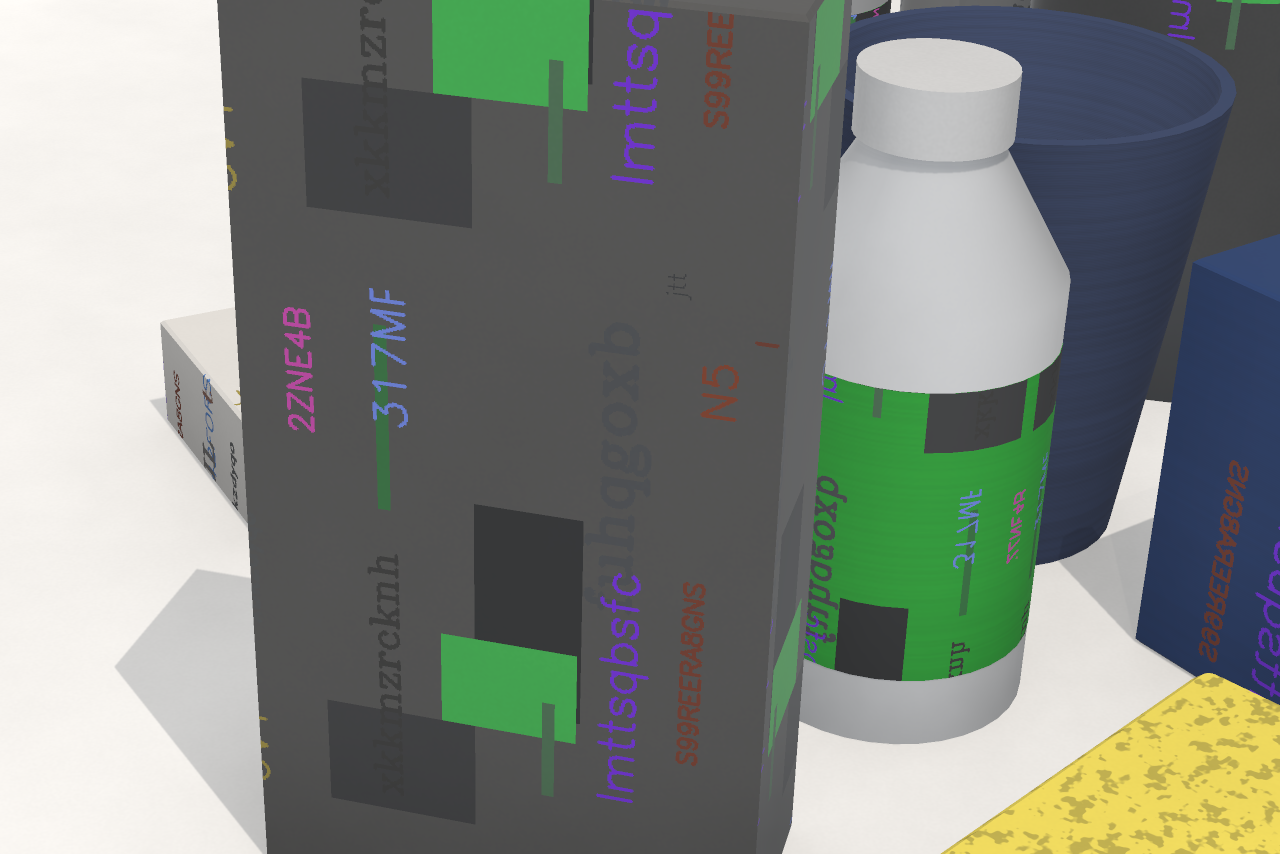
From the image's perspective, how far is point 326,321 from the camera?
0.364 m

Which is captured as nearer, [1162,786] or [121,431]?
[1162,786]

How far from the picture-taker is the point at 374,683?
0.394 m

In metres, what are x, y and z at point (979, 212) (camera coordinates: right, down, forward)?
(0.061, -0.039, 0.416)

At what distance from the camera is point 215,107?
76.3 cm

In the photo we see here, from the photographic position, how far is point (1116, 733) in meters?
0.416

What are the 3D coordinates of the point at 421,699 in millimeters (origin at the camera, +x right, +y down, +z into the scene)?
(-37, 46, 393)

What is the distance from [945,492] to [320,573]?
0.390 feet

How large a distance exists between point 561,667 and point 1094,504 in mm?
178

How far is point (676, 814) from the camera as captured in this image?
0.390 metres

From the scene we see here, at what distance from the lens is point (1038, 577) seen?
514 mm

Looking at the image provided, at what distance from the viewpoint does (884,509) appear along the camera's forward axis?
0.432 metres

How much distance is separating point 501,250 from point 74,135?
42.2 centimetres

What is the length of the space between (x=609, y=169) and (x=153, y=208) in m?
0.374

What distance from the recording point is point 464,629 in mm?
384

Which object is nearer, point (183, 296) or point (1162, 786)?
point (1162, 786)

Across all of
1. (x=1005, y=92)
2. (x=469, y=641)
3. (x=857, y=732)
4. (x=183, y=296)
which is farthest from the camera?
(x=183, y=296)

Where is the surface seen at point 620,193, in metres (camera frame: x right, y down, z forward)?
(-0.003, -0.034, 0.341)

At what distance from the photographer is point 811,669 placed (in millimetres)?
455

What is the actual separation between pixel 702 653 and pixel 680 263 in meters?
0.068

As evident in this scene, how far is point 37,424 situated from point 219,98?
0.233 m

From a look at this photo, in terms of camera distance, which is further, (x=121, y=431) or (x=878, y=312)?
(x=121, y=431)

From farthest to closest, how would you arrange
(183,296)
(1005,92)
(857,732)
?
1. (183,296)
2. (857,732)
3. (1005,92)
